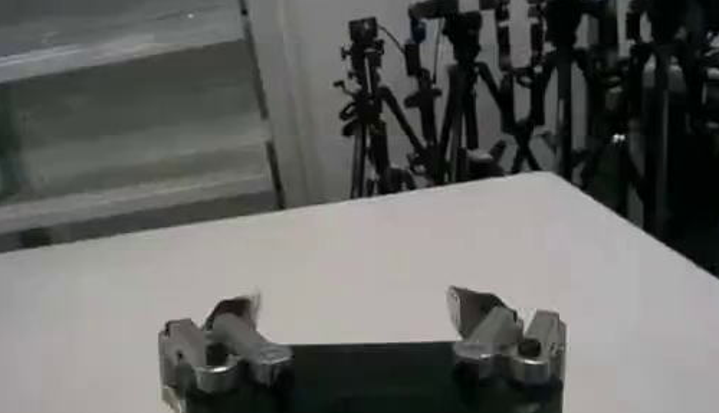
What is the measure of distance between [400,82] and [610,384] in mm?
1417

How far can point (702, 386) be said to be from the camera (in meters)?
0.294

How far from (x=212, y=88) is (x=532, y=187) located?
3.629 ft

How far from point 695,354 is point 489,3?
1.107 m

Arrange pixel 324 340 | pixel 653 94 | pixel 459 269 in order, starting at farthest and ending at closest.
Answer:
1. pixel 653 94
2. pixel 459 269
3. pixel 324 340

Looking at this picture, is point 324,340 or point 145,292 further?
point 145,292

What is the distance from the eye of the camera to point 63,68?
3.442 feet

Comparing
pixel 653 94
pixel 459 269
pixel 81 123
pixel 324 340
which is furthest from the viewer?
pixel 81 123

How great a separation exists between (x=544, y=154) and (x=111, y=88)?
136.3cm

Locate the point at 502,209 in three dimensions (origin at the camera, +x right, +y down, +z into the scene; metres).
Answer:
(0.179, 0.003, 0.603)

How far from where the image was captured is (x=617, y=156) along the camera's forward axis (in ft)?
3.972

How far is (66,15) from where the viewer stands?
1398 mm

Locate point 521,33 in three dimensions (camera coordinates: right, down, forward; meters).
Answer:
(0.528, -0.563, 1.559)

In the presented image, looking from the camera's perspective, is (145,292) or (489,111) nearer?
(145,292)

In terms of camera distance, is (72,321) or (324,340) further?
(72,321)

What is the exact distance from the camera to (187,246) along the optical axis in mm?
645

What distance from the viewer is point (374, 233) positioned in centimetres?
59.3

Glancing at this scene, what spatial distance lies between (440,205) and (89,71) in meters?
1.284

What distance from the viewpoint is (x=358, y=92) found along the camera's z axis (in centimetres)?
125.5

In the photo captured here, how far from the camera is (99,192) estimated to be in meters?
1.264

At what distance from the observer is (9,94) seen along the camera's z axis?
1433mm

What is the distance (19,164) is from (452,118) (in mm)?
1364

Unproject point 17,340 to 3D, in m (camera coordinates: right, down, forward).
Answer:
(-0.347, 0.135, 0.470)
